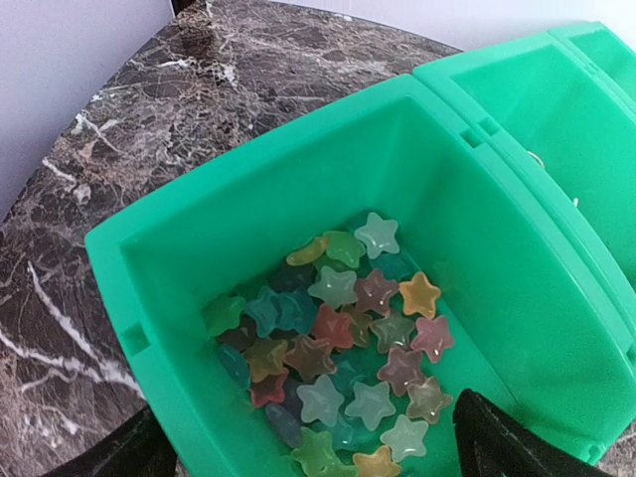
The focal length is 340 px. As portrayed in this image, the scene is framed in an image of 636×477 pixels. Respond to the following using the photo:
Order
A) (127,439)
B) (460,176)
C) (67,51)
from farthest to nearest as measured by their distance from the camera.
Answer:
(67,51), (460,176), (127,439)

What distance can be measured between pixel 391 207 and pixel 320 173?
46 mm

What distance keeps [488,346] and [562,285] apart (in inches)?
2.29

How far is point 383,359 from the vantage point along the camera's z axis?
13.7cm

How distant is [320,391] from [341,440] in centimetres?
2.3

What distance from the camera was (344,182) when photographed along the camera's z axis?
0.133 meters

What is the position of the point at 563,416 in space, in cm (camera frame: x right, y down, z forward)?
(10.7, 7.4, 10.2)

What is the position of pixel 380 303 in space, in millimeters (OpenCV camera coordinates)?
(31, 28, 145)

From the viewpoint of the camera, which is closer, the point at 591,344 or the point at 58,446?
the point at 591,344

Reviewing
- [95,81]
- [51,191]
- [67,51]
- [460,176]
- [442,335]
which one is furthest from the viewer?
[95,81]

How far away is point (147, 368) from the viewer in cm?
7.5

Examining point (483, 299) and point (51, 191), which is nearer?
point (483, 299)

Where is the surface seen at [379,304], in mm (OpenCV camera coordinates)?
(30, 28, 145)

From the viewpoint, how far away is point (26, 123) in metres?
0.204

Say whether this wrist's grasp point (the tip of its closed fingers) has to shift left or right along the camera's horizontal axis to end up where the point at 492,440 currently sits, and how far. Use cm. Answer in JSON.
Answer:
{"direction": "right", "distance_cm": 4.7}

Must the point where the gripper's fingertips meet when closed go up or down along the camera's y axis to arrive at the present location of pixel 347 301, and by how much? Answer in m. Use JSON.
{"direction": "up", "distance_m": 0.027}

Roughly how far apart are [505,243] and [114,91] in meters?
0.270

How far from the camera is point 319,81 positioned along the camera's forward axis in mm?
217

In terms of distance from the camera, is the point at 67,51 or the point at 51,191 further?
the point at 67,51

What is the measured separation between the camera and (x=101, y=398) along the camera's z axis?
13.2 cm

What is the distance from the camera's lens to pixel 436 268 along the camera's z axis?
0.471 ft

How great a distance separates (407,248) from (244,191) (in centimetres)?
8.5

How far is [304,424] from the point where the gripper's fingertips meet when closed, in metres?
0.039

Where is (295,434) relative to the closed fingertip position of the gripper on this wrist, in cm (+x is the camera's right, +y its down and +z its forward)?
(-0.8, 2.3, 2.8)

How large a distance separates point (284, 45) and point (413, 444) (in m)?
0.270

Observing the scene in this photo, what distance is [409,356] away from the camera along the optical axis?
136 mm

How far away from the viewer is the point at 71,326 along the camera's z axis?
0.146 metres
